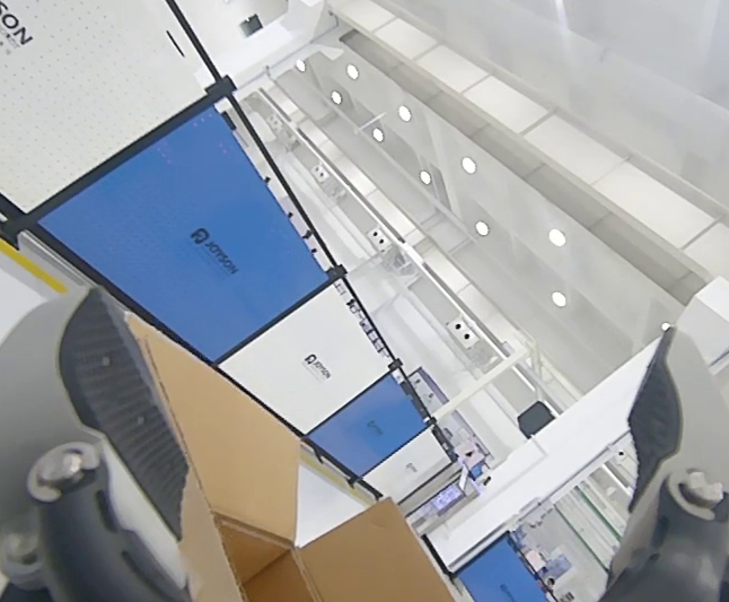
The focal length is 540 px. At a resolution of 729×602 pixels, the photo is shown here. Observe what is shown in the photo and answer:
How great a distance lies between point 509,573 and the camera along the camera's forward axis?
727.3 cm

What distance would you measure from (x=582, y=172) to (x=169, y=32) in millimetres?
7931

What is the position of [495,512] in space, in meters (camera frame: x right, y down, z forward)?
(1.770, 2.839, 7.137)

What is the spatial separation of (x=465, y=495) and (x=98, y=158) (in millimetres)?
6672

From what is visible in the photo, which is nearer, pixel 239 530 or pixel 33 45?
pixel 239 530

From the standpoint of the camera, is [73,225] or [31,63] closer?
[31,63]

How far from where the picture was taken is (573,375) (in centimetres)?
976.2

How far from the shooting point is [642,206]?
26.916ft

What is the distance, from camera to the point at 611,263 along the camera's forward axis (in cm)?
916.8

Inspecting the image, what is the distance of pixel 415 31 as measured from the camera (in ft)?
35.309

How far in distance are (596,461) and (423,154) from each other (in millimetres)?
6909

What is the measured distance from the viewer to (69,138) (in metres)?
2.220

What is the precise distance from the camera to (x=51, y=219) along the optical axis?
241.8 centimetres

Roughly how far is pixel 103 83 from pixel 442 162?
9.496 m

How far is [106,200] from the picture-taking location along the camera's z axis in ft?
8.090

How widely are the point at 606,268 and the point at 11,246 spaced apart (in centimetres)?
908.0

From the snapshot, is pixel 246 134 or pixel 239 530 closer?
pixel 239 530

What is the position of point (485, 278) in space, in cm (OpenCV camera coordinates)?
(245.2, -45.4, 1075.2)

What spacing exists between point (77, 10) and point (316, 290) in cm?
196.9

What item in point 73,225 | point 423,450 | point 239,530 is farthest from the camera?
point 423,450

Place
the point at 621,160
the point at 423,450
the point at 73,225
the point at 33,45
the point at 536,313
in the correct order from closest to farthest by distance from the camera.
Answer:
1. the point at 33,45
2. the point at 73,225
3. the point at 423,450
4. the point at 621,160
5. the point at 536,313

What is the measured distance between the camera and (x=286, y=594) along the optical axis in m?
0.532

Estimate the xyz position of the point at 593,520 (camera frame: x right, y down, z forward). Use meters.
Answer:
(4.060, 3.904, 9.327)
